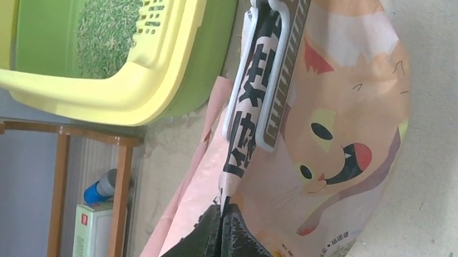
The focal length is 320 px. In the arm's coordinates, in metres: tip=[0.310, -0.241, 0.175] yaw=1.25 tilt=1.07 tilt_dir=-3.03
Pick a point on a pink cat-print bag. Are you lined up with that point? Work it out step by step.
Pink cat-print bag: pixel (307, 196)
Where the gripper would land, going straight down: (342, 199)
Gap right in the image ≈ 0.020 m (measured parallel to the ground, though from here the point appears left of the landing spot)
Gap up in the image ≈ 0.006 m
Image right, in the arm's axes = (cos(yaw), sin(yaw)) = (cos(1.25), sin(1.25)) = (0.315, 0.949)
Image up, in the arm's axes = (-sin(yaw), cos(yaw)) = (-0.949, 0.315)
Move = gap right × image right + gap up × image up = 0.020 × (0.315, 0.949) + 0.006 × (-0.949, 0.315) = (0.001, 0.021) m
Goal = tip + move = (0.310, -0.241) + (0.001, 0.021) = (0.311, -0.220) m
Length of the move = √(0.001² + 0.021²) = 0.021 m
Lined up (within 0.02 m)? 0.021 ≥ 0.02, so no
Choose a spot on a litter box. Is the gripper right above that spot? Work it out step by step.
Litter box: pixel (179, 28)
Where the gripper would land, going straight down: (342, 199)
Gap right in the image ≈ -0.092 m
Gap up in the image ≈ 0.137 m
Image right, in the arm's axes = (cos(yaw), sin(yaw)) = (cos(1.25), sin(1.25)) = (0.315, 0.949)
Image up, in the arm's axes = (-sin(yaw), cos(yaw)) = (-0.949, 0.315)
Move = gap right × image right + gap up × image up = -0.092 × (0.315, 0.949) + 0.137 × (-0.949, 0.315) = (-0.159, -0.044) m
Goal = tip + move = (0.310, -0.241) + (-0.159, -0.044) = (0.151, -0.285) m
Length of the move = √((-0.159)² + (-0.044)²) = 0.165 m
Lined up (within 0.02 m)? 0.165 ≥ 0.02, so no
